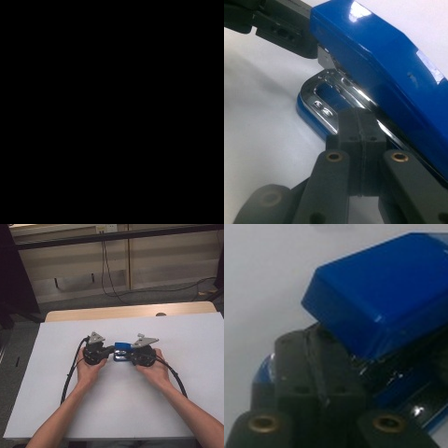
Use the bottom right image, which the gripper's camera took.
(1) Say which is nearer to the lens: the surface at x=224, y=315 or the stapler at x=412, y=291.
Solution: stapler at x=412, y=291
(2) Say which is nearer to the lens: the surface at x=335, y=403 or the surface at x=415, y=349.
Solution: surface at x=335, y=403
(3) Say which is nearer to the lens: the surface at x=281, y=259 or the surface at x=357, y=307.
Solution: surface at x=357, y=307
(4) From where this photo was taken, how far away is the surface at x=427, y=252, in metres? Just the number.
Solution: 0.110
(5) What's the distance to the surface at x=370, y=284 from the camera position, in metres? Just the number.
Solution: 0.093
(6) How far apart are the surface at x=427, y=252 and the stapler at x=412, y=291 in real space, point to point, in metres? Just the number.
Solution: 0.020
(7) Roughly how far is the surface at x=415, y=349 from the surface at x=224, y=315 in the actual scene, in metres? Just the number.
Solution: 0.083
